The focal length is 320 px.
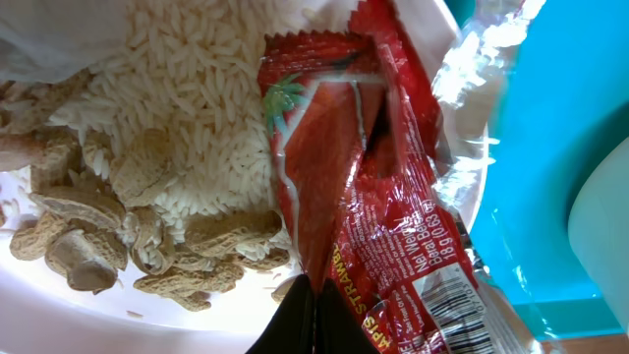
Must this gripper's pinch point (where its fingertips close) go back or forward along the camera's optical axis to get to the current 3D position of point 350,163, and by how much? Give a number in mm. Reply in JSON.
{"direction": "back", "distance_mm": 19}

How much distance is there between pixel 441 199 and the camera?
100 millimetres

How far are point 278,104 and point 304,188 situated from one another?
22 mm

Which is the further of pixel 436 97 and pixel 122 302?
pixel 122 302

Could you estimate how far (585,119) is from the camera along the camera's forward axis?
0.119m

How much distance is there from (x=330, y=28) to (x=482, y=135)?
4.8 cm

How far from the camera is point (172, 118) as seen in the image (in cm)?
8.6

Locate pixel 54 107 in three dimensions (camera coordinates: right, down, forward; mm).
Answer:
(-66, -18, 80)

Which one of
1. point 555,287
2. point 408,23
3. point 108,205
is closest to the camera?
point 408,23

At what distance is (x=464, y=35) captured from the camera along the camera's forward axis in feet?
0.241

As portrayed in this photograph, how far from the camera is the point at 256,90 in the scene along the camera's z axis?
8.6cm

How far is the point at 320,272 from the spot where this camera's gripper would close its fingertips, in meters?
0.017

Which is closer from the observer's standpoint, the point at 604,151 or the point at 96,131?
the point at 96,131

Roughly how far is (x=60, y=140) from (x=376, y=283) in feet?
0.339

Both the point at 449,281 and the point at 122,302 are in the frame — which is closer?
the point at 449,281

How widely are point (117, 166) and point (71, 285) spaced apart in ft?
0.180

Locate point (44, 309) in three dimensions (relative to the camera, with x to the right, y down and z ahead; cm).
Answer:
(-10.9, 5.3, 12.7)

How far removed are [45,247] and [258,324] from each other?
0.306 feet

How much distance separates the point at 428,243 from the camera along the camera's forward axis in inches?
4.15

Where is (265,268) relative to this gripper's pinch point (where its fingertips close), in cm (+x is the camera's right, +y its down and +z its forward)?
(-1.8, 0.1, 2.8)

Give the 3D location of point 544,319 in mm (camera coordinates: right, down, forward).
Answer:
(137, 84, 188)

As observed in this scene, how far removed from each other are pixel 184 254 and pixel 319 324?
6.2cm

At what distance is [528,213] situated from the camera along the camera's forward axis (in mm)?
143

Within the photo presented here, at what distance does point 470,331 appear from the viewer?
3.92 inches

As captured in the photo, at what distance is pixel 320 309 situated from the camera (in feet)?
0.238

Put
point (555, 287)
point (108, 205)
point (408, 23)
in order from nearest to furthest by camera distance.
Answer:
point (408, 23)
point (108, 205)
point (555, 287)

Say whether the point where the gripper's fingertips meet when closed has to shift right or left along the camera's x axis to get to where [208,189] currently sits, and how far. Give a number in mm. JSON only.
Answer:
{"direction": "left", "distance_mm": 30}
